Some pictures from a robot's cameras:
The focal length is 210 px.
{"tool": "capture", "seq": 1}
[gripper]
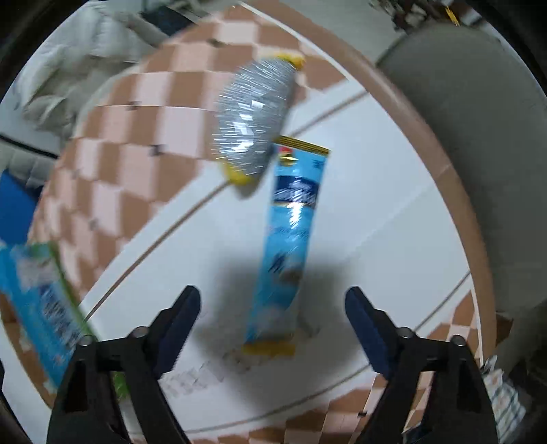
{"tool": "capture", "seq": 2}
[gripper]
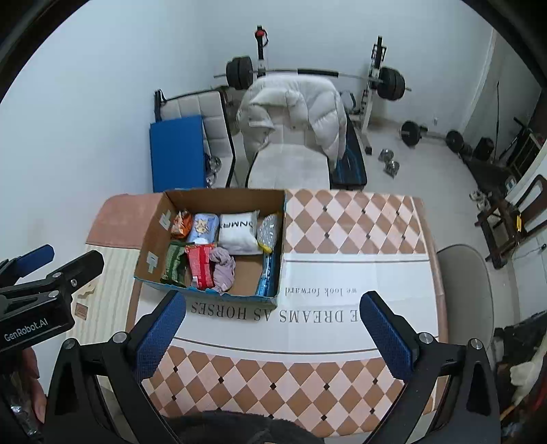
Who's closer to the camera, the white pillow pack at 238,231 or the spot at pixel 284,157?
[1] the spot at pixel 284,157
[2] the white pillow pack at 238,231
2
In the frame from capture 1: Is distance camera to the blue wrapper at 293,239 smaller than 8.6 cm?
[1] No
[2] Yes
1
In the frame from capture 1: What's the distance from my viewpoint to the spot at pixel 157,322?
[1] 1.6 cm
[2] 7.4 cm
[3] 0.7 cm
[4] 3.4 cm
2
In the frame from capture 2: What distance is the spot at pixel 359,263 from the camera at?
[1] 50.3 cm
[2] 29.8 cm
1
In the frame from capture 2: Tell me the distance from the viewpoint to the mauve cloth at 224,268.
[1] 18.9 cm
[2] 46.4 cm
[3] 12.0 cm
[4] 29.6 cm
2
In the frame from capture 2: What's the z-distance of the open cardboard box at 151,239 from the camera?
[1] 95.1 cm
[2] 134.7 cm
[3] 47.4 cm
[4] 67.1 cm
3
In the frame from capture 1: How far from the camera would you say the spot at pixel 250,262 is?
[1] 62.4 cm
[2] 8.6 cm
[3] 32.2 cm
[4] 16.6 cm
4
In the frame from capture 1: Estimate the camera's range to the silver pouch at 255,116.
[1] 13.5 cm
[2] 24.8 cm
1
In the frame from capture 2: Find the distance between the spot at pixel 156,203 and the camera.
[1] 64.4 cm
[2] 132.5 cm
1
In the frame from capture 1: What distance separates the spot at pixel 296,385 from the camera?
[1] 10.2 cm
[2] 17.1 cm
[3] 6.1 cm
2
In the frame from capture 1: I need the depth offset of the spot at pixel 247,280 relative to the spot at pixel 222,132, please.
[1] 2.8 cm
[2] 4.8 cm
1
